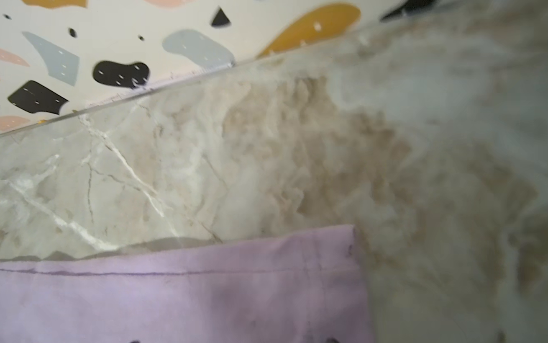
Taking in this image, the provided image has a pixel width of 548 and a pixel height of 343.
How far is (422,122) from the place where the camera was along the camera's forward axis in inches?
4.69

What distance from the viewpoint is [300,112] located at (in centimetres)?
13.8

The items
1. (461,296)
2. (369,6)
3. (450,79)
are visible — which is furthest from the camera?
(369,6)

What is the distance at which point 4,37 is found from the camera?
17.2 centimetres

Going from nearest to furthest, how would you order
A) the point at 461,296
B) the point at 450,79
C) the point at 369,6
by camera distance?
the point at 461,296
the point at 450,79
the point at 369,6

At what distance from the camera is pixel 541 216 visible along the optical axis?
0.097m

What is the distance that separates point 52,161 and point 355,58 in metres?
0.214

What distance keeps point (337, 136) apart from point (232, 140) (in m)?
0.051

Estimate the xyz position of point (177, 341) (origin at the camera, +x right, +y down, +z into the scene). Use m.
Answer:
(-0.043, 0.070, 0.115)

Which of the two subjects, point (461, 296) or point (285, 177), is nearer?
point (461, 296)

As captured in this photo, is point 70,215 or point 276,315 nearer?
point 276,315

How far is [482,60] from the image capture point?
121 millimetres

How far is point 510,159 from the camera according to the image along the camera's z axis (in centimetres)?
10.5

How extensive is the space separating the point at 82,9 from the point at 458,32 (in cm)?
19.0

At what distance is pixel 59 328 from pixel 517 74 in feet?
0.769

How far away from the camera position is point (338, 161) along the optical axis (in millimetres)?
123

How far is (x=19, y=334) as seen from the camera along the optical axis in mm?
143

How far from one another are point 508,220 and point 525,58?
56 millimetres

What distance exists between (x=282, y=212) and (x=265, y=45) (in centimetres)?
10.6

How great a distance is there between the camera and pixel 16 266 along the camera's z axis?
0.538 ft

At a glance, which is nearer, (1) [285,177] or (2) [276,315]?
(2) [276,315]

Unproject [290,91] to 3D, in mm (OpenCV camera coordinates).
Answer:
(7, -36, 144)

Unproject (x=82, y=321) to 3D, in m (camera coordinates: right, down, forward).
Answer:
(-0.104, 0.076, 0.134)
